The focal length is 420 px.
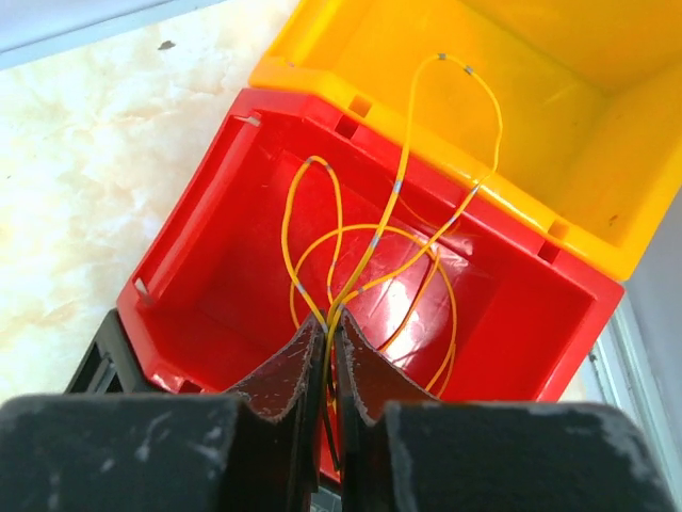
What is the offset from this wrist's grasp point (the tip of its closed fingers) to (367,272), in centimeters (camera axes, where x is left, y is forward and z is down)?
(-1.8, 8.0, -1.3)

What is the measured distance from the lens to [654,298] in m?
0.24

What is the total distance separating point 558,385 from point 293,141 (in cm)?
15.2

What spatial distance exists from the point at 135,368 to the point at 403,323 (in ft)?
0.44

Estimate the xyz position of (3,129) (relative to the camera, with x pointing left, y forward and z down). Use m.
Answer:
(0.179, 0.219, -0.069)

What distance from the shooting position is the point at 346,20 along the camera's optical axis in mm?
202

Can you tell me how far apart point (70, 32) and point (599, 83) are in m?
0.28

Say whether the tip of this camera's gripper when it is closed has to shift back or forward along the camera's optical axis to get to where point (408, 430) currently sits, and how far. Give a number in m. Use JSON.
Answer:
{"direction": "back", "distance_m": 0.116}

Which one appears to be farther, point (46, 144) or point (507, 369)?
point (46, 144)

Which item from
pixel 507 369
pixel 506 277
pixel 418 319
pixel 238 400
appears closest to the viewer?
pixel 238 400

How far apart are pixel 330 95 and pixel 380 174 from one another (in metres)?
0.04

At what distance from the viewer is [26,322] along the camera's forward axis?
0.22m

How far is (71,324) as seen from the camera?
0.736 ft

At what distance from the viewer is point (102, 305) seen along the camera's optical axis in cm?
22.5

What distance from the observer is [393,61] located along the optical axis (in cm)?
22.7

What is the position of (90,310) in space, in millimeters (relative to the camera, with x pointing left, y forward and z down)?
(136, 225, 28)

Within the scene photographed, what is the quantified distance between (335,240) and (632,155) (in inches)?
5.67

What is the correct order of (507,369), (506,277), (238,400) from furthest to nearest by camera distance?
1. (506,277)
2. (507,369)
3. (238,400)

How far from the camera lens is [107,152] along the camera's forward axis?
0.731ft

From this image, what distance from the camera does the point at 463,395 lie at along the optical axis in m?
0.21

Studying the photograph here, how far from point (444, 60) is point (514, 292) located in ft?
0.43

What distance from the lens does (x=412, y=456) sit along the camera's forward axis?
0.103 feet

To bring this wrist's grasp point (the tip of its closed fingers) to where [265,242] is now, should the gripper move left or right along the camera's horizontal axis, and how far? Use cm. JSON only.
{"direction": "left", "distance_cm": 3.7}

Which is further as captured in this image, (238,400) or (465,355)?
(465,355)

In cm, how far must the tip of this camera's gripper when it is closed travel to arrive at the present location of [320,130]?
6.9

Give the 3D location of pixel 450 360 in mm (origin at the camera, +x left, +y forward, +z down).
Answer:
(-61, 235, 56)
